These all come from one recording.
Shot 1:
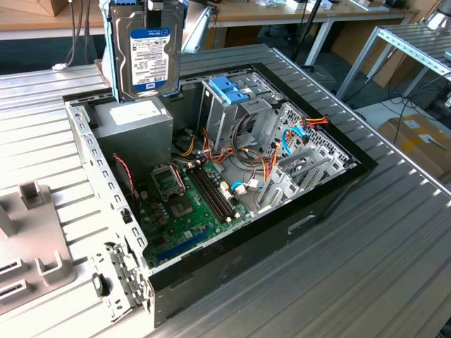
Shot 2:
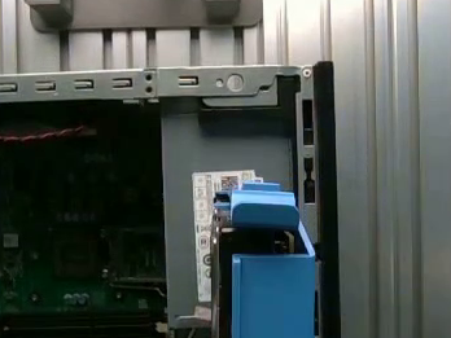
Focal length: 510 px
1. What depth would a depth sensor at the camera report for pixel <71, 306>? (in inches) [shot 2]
17.5
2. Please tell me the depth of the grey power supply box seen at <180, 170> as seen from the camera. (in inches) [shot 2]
12.1
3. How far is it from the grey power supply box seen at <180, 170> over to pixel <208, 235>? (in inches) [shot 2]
1.7
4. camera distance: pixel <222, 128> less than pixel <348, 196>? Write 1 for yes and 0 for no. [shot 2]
1
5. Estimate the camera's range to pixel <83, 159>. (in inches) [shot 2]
17.5
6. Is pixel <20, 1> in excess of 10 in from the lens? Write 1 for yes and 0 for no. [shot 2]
1
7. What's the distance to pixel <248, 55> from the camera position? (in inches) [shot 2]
18.3
